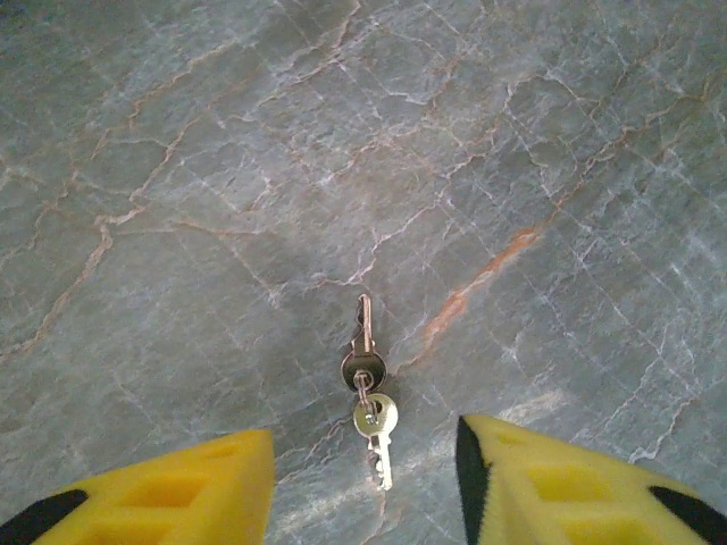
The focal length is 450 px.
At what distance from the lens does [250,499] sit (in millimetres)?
77

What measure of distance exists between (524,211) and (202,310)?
10.8 centimetres

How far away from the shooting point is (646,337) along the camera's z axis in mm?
153

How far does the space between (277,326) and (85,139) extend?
7.9 cm

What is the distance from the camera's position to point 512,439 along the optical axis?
0.08 metres

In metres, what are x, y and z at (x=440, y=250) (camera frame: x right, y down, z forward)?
(0.027, -0.008, 0.144)

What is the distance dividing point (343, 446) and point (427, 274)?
2.37 inches

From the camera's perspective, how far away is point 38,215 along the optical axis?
128 millimetres

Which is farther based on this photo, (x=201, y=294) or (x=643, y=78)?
(x=643, y=78)

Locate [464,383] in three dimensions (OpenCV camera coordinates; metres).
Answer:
(0.034, 0.035, 0.144)

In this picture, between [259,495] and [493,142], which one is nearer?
[259,495]

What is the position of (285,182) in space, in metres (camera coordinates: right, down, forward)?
(-0.022, -0.028, 0.138)

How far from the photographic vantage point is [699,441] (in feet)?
0.51

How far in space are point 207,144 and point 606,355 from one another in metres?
0.15

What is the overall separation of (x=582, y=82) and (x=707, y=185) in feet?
0.19

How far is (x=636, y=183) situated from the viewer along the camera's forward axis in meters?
0.15

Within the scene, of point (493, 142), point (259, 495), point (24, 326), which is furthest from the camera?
point (493, 142)

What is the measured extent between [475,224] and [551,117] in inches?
1.82

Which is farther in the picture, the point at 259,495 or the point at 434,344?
the point at 434,344

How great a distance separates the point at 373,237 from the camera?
0.14 metres

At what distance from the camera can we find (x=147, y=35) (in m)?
0.13

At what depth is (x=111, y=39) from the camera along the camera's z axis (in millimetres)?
133

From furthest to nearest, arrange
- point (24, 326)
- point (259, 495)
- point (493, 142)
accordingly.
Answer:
1. point (493, 142)
2. point (24, 326)
3. point (259, 495)
